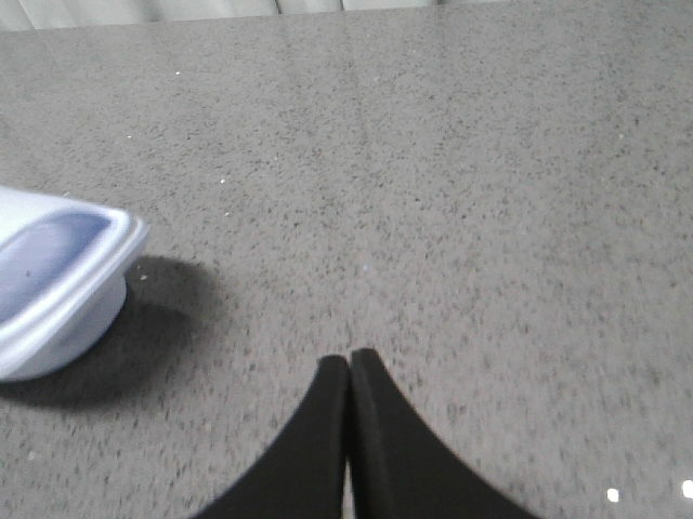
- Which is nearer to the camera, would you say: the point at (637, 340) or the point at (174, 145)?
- the point at (637, 340)
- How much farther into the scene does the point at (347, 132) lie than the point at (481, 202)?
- 2.8 inches
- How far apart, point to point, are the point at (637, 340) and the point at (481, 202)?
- 4.2 inches
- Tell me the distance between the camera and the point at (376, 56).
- 17.1 inches
